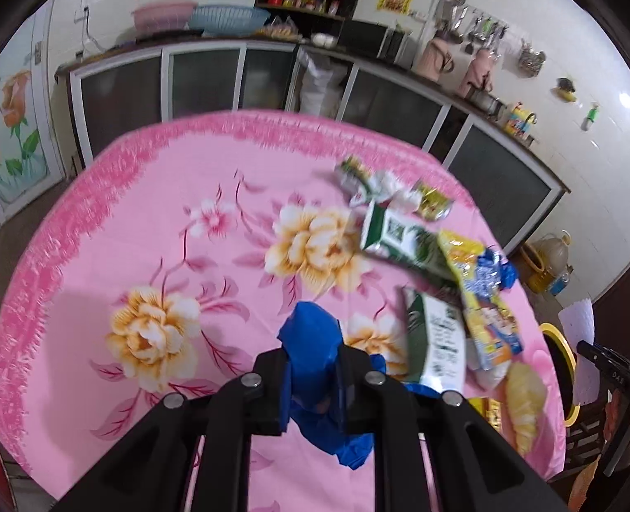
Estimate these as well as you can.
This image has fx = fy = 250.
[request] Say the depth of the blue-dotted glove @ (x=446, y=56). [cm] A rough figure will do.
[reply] This photo doesn't show any blue-dotted glove.
